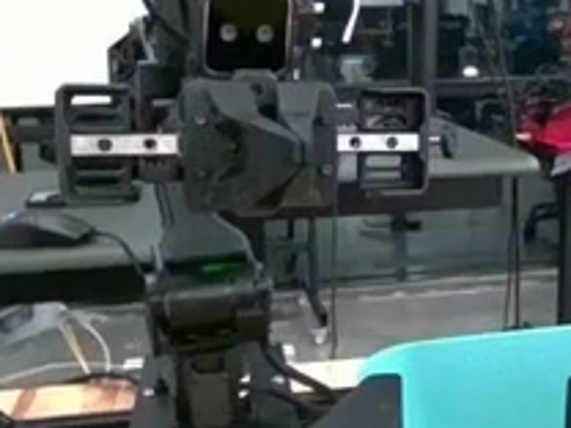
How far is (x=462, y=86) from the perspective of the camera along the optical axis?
3.333m

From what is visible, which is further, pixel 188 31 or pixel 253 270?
pixel 253 270

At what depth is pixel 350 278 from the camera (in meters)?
3.633

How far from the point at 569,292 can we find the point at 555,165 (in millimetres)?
493

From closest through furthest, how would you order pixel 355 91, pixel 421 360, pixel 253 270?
pixel 355 91, pixel 421 360, pixel 253 270

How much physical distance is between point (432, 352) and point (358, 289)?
3.068 metres

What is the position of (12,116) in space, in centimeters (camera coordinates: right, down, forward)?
(-92.6, -33.3, 325.4)

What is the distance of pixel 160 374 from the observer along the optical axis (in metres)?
0.750

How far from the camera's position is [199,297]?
24.69 inches

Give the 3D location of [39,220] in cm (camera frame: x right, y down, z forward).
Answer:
(-28.9, 1.0, 112.2)

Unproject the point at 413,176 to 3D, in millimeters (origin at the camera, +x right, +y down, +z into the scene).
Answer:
(71, -20, 481)

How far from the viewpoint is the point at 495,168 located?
105.5 cm

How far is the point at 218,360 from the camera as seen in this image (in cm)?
66.3

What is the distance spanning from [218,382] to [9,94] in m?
2.747

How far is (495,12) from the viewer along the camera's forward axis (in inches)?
139.15

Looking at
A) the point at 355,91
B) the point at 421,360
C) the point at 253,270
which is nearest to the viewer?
the point at 355,91

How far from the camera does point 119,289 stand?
1.058 metres

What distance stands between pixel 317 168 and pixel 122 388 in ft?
1.451

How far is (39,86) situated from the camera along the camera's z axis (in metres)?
3.209

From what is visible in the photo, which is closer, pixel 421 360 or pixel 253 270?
pixel 421 360

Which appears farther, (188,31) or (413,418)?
(413,418)

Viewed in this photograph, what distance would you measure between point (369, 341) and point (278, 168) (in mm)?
2741

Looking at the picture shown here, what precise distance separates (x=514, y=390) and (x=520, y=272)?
3031mm
